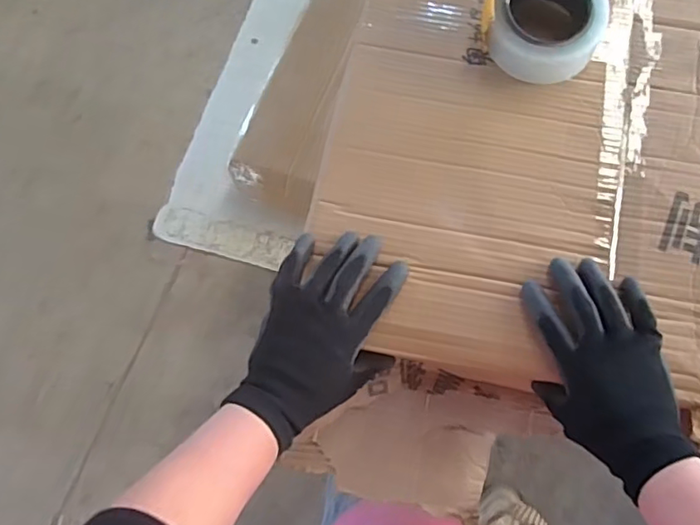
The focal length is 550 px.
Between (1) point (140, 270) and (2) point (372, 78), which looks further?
(1) point (140, 270)

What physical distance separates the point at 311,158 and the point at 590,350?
340mm

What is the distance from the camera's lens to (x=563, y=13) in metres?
0.494

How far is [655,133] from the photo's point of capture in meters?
0.472

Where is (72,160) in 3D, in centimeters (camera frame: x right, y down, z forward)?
(-68.1, -26.8, 150.8)

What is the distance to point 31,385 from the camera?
4.670ft

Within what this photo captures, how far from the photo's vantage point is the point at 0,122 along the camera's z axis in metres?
1.576

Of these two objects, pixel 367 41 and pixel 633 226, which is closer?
pixel 633 226

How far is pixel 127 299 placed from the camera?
144.5 centimetres

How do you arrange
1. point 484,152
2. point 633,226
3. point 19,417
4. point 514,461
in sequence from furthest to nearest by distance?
point 19,417 > point 514,461 > point 484,152 > point 633,226

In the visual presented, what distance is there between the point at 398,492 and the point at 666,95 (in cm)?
45.3

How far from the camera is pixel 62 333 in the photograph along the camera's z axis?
1.443 meters

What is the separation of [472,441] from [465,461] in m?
0.021

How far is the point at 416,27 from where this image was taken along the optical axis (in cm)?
53.5

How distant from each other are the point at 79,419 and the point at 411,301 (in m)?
1.152

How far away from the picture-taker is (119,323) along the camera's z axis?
142.4 centimetres

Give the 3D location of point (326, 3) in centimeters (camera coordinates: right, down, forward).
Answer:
(-2.4, -29.6, 61.2)

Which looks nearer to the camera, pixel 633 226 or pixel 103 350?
pixel 633 226

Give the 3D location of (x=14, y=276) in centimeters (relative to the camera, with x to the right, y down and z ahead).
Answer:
(-78.1, 1.8, 148.8)

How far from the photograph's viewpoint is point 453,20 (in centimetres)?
53.2

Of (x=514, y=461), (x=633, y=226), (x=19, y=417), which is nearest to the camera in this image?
(x=633, y=226)

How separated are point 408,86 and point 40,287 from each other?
124.0 centimetres

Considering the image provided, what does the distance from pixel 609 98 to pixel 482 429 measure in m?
0.341
